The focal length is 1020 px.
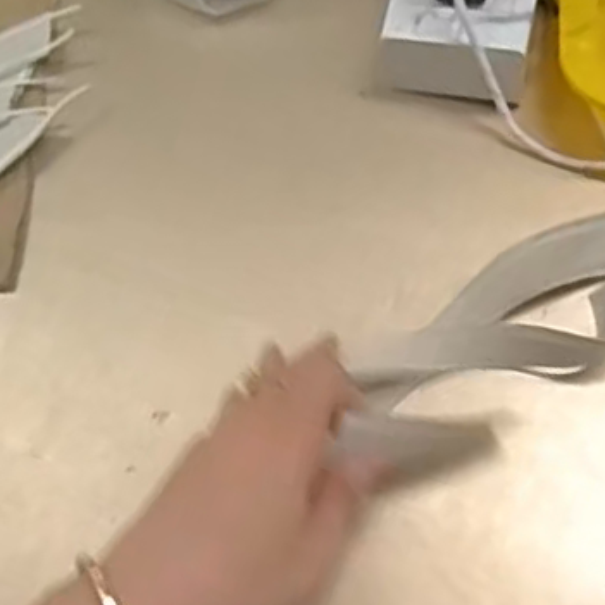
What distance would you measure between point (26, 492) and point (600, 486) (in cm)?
23.6

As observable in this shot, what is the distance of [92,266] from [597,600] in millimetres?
263

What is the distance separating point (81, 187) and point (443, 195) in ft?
0.568

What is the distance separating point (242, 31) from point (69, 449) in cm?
23.4

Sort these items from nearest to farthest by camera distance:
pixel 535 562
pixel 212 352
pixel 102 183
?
1. pixel 535 562
2. pixel 212 352
3. pixel 102 183

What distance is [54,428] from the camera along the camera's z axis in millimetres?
438

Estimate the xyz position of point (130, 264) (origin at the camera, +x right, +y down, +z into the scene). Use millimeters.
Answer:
(-79, -17, 473)

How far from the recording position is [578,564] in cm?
39.4

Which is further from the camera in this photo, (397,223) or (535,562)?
(397,223)

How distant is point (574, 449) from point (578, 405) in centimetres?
1.9

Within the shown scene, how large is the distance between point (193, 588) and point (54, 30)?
32.2 centimetres

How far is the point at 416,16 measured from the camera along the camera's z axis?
1.588 ft

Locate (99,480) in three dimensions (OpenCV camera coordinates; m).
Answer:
(-0.085, 0.074, 0.427)

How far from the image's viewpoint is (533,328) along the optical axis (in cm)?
43.6

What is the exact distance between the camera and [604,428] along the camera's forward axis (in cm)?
41.8

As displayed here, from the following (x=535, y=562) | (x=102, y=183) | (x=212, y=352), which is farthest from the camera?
(x=102, y=183)

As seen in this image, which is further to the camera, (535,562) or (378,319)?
(378,319)

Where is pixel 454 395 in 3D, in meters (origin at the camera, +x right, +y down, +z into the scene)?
(0.064, 0.039, 0.424)

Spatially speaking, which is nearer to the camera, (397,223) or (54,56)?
(397,223)

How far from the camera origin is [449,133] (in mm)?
495

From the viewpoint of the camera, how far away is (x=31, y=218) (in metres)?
0.487

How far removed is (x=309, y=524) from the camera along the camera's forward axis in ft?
1.134

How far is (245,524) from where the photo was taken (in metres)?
0.329
